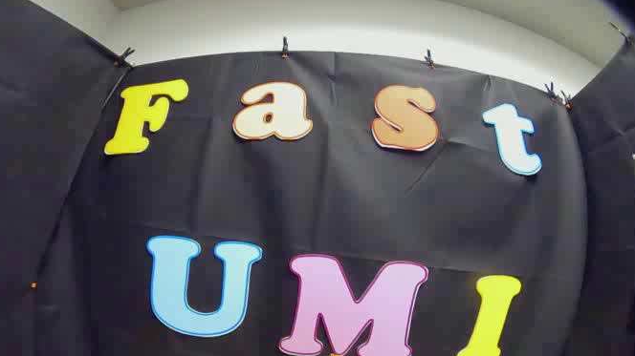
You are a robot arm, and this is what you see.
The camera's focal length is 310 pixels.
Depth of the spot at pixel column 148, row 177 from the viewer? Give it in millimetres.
822 millimeters.
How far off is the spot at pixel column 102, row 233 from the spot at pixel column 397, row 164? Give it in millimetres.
918 millimeters.
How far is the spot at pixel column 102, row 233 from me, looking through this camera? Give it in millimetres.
767 millimeters.
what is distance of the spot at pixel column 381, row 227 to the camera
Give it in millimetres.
743 millimeters.
